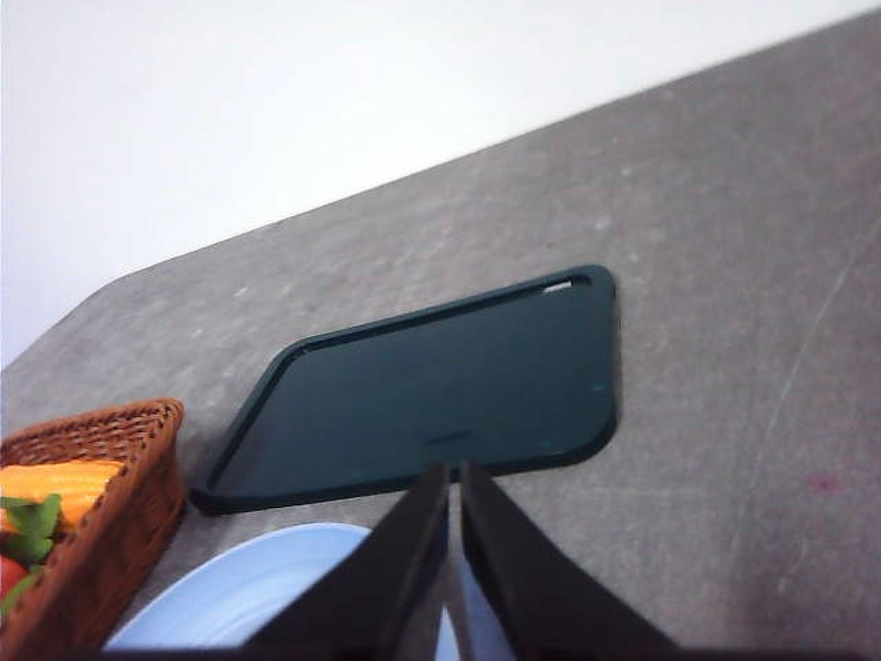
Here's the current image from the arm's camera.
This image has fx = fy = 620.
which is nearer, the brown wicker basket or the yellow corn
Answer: The brown wicker basket is nearer the lens.
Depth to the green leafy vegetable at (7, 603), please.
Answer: That's 308 mm.
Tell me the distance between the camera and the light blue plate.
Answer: 291 mm, roughly.
